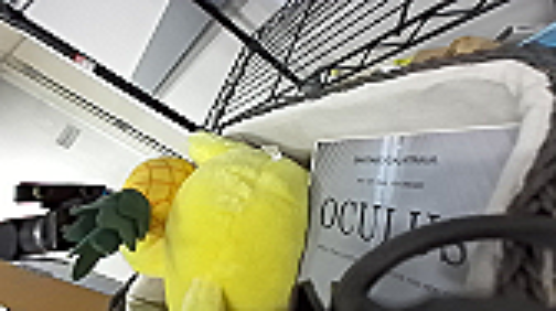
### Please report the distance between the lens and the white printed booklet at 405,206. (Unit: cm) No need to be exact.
The camera is 21 centimetres from the white printed booklet at 405,206.

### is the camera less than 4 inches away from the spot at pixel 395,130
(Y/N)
N

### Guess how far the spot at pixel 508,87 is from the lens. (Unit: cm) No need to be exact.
Roughly 15 centimetres from the viewpoint.

